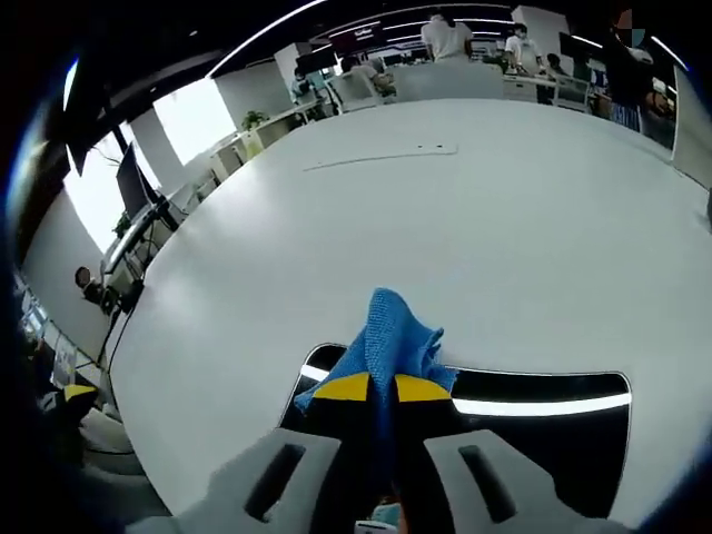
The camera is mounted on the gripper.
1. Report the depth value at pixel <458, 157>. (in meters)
roughly 0.316 meters
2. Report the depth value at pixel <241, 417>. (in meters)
roughly 0.138 meters
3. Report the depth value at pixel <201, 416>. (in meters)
roughly 0.141 meters
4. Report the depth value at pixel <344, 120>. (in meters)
roughly 0.755 meters
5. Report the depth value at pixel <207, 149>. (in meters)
roughly 3.479 meters
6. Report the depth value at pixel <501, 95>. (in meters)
roughly 0.617 meters
